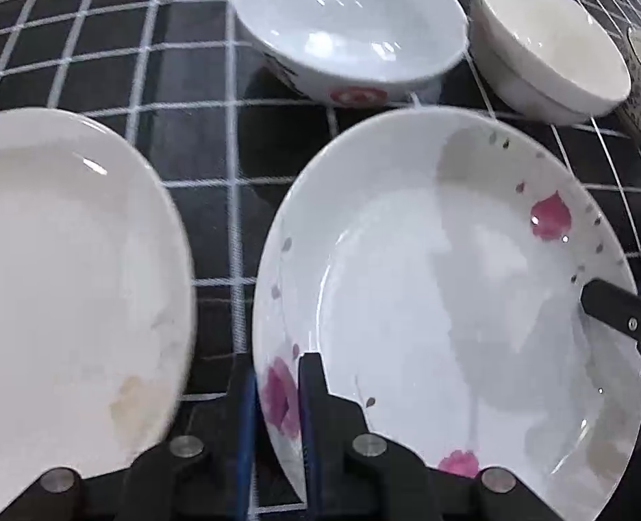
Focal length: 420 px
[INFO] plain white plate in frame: yes
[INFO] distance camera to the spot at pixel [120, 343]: 14.2 cm
